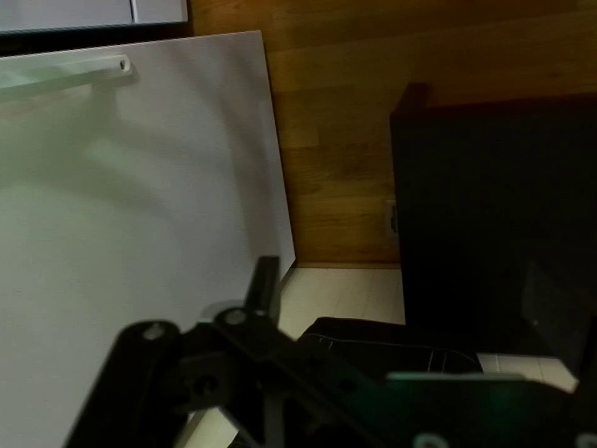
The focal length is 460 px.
the spot at pixel (540, 412)-to-spot at pixel (61, 355) depth gap: 55.1 centimeters
the spot at pixel (222, 367)-to-spot at pixel (168, 268) depth gap: 75.5 centimeters
the spot at pixel (446, 357)-to-spot at pixel (312, 283) depth gap: 59.8 centimeters
